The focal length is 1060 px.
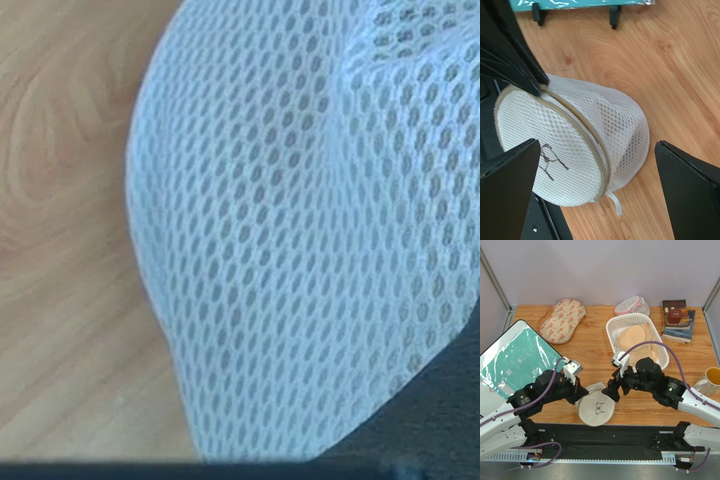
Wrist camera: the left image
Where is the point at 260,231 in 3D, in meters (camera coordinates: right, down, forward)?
(0.004, -0.002, 0.204)

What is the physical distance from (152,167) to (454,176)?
82 millimetres

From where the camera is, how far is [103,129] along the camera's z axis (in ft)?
0.997

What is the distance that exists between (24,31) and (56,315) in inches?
2.96

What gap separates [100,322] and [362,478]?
0.877 ft

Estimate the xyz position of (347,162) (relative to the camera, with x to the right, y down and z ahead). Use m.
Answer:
(0.018, -0.013, 0.186)

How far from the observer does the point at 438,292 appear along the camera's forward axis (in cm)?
16.4

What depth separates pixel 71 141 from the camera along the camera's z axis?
30.4 centimetres

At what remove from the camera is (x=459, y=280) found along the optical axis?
0.527 feet

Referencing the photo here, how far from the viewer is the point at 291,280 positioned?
19.6 centimetres

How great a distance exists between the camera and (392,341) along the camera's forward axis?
0.174 meters

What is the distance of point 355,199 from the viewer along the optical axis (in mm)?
183

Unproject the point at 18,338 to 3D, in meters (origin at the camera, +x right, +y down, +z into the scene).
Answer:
(-0.052, 0.024, 0.299)

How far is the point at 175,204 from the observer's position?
0.221 metres

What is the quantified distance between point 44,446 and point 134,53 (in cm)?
10.4

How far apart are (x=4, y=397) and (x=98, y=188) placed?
5.6cm

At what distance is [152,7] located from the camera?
30.7 centimetres
